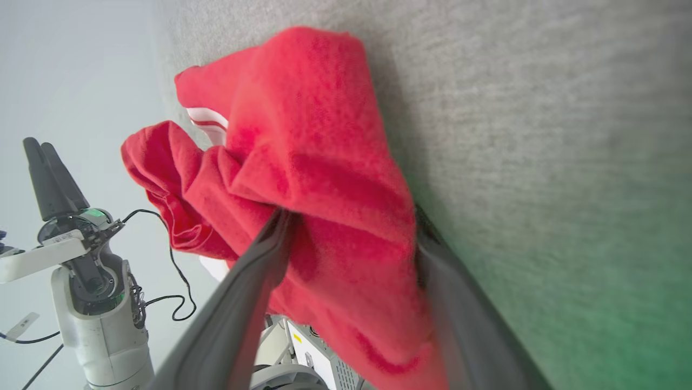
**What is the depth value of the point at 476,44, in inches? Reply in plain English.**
From the lens, the point at 476,44 is about 2.4 in away.

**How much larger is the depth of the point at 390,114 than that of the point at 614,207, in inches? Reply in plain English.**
How much farther the point at 390,114 is than the point at 614,207 from the camera: 1.4 in.

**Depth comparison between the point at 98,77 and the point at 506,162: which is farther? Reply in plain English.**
Comparing how far the point at 98,77 and the point at 506,162 are from the camera, the farther is the point at 98,77.

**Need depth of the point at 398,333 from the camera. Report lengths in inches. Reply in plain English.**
Seen from the camera, the point at 398,333 lies at a depth of 3.4 in.

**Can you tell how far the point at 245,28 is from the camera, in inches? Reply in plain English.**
In camera coordinates, the point at 245,28 has a depth of 5.9 in.

